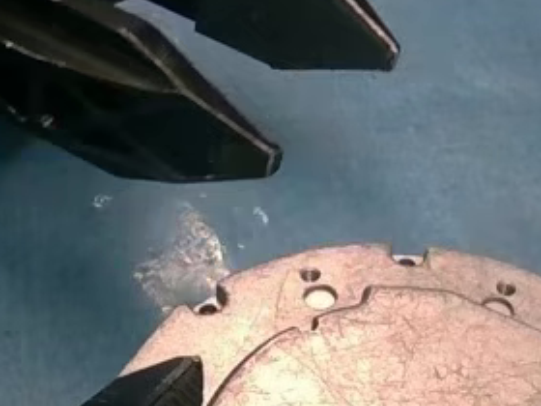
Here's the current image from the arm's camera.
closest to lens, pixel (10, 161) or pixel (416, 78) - Pixel (10, 161)
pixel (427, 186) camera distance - 7.4 inches
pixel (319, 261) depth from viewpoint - 4.9 inches
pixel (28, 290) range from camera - 6.4 inches
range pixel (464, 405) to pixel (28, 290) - 3.9 inches
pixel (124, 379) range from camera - 3.8 inches
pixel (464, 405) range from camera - 3.9 inches
